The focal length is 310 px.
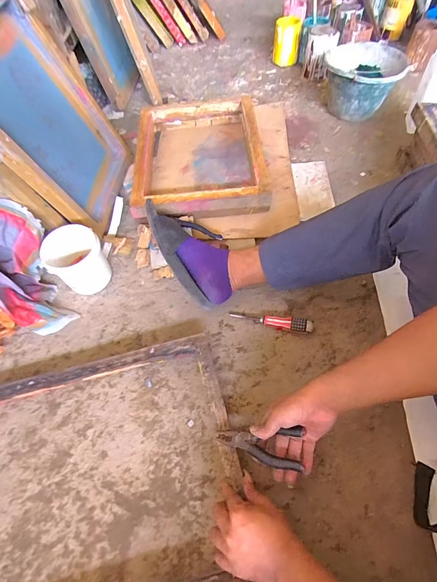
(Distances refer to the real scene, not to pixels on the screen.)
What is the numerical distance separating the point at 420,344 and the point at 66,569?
61.7 cm

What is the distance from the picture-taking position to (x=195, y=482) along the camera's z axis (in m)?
0.535

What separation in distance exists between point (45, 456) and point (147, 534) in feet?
0.755

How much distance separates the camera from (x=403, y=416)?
0.541 meters

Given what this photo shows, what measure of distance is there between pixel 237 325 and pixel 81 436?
0.372 meters

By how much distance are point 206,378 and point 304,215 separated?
485mm

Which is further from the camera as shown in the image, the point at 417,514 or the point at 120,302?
the point at 120,302

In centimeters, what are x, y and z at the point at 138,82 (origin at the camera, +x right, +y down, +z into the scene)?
(-29.5, -76.8, 113.7)

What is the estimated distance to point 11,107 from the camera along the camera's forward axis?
61.8 cm

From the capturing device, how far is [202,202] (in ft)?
2.530

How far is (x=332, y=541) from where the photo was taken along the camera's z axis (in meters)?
0.478

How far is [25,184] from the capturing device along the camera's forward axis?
25.74 inches

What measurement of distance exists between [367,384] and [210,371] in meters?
0.279

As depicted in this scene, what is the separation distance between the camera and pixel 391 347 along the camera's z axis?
416mm

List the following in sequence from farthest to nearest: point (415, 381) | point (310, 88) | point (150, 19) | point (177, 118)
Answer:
1. point (150, 19)
2. point (310, 88)
3. point (177, 118)
4. point (415, 381)

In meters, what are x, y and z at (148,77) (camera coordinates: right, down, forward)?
(-0.235, -0.713, 1.033)

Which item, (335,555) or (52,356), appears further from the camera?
(52,356)

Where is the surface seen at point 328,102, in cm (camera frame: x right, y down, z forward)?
(35.6, -60.9, 99.6)

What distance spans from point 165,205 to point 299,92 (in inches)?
27.51

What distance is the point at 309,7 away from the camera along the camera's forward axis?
1.257 m

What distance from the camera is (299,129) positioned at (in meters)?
0.980

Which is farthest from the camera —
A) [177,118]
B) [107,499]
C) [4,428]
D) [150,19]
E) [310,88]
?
[150,19]

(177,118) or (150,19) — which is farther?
(150,19)
